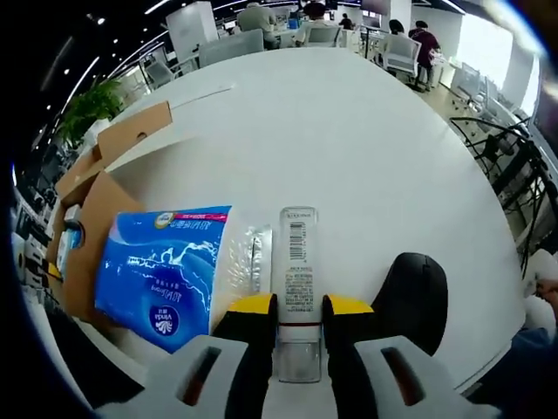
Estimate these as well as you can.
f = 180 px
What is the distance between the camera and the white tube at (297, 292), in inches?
Approximately 4 in.
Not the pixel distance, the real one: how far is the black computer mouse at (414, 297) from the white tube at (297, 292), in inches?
It's about 3 in.
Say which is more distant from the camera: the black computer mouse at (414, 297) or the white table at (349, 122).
Farther: the white table
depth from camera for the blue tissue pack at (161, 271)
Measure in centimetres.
The camera is 8 cm from the blue tissue pack at (161, 271).
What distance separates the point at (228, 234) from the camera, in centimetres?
Close to 10 cm.
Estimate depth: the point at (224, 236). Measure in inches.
4 in or so.
